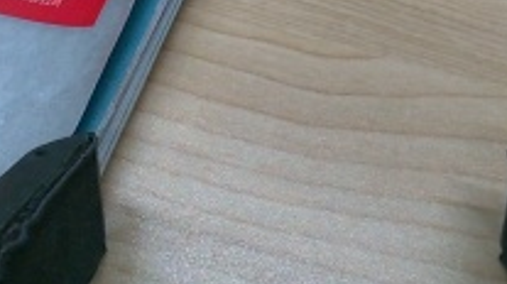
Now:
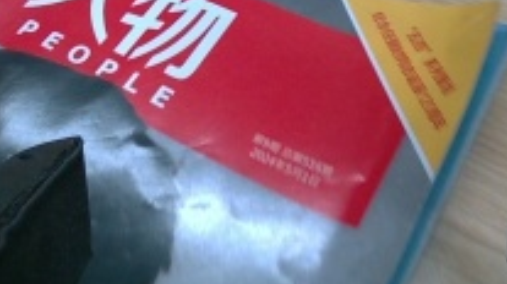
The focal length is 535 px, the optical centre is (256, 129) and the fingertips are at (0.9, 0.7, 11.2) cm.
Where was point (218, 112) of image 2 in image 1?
out of view
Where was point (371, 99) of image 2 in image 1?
out of view
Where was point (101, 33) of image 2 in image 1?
out of view
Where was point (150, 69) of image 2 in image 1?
out of view
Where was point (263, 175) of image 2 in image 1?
[8, 6]
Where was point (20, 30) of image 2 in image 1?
out of view
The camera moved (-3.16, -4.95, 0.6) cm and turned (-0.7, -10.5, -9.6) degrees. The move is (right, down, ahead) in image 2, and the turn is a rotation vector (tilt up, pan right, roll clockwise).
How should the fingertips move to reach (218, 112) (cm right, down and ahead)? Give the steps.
Same point in image 1: out of view, so can't triangulate
Depth by eye ≈ 13.9 cm
Right of the camera = (x - centre x) * depth / focal length = (218 - 256) * 13.9 / 535 = -1.0 cm
Down from the camera = (y - centre y) * depth / focal length = (112 - 129) * 13.9 / 535 = -0.4 cm
Offset = (right, down, depth) - fingertips = (-1.0, -0.4, 13.9) - (0.9, 0.7, 11.2) = (-1.9, -1.1, 2.7) cm
Between the fingers? no
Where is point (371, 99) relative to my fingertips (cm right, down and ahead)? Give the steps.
Same point in image 1: out of view, so can't triangulate
Depth by eye ≈ 13.8 cm
Right of the camera = (x - centre x) * depth / focal length = (371 - 256) * 13.8 / 535 = 3.0 cm
Down from the camera = (y - centre y) * depth / focal length = (99 - 129) * 13.8 / 535 = -0.8 cm
Offset = (right, down, depth) - fingertips = (3.0, -0.8, 13.8) - (0.9, 0.7, 11.2) = (2.1, -1.5, 2.6) cm
Between the fingers? no
